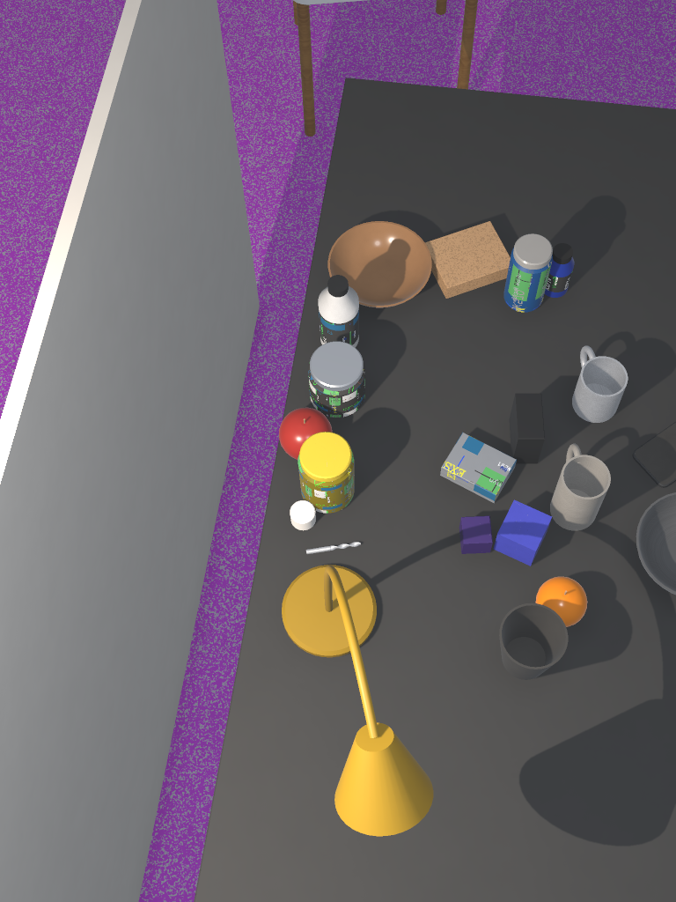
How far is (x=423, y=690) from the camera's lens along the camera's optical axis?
5.322ft

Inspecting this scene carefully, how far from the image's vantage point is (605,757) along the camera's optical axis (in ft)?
5.177

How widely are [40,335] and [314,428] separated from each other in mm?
491

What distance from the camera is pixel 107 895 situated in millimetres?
1992

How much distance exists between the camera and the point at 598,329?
1.867 meters

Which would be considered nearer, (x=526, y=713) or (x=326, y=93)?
(x=526, y=713)

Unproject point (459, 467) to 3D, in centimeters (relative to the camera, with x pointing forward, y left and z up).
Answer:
(173.5, -17.4, -2.3)

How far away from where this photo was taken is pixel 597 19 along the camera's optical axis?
126.27 inches

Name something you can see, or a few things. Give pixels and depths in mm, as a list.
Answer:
- jar (326, 471): 1636 mm
- cylinder (303, 514): 1708 mm

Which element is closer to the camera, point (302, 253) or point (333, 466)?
point (333, 466)

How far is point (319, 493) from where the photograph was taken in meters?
1.674

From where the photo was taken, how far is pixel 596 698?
1.613 m

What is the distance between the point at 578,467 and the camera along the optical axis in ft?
5.506

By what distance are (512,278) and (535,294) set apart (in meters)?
0.046

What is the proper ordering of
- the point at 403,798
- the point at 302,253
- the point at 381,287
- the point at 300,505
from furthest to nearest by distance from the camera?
the point at 302,253 → the point at 381,287 → the point at 300,505 → the point at 403,798

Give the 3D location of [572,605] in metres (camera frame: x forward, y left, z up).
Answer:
(1.608, -0.313, -0.206)

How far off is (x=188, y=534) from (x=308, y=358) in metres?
0.597

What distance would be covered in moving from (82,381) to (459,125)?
0.889m
